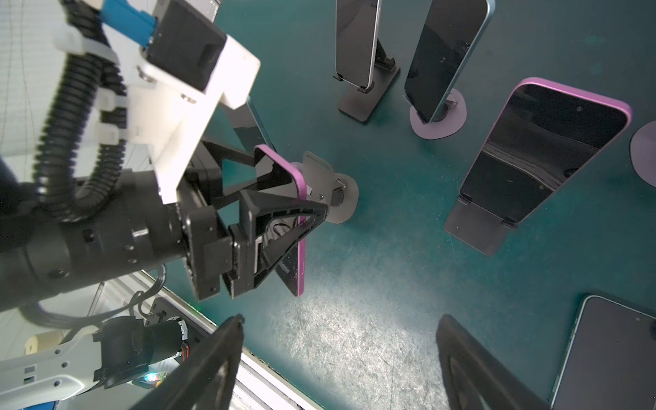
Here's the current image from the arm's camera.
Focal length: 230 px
Q: Given the fingertips' 53 centimetres straight-line range, does the dark rectangular stand at <475, 225> lie out of range?
A: No
Q: To bring the purple-edged phone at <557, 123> to the lilac round stand at <434, 130>, is the motion to the right or to the left in the image?
A: Left
Q: i need to know: does the purple-edged phone go farther from the camera or closer to the camera when it's moved to the lilac round stand at <434, 130>?
A: Farther
Q: Down or up: in the picture, where is the purple-edged phone compared with the dark rectangular stand at <475, 225>?
A: Up
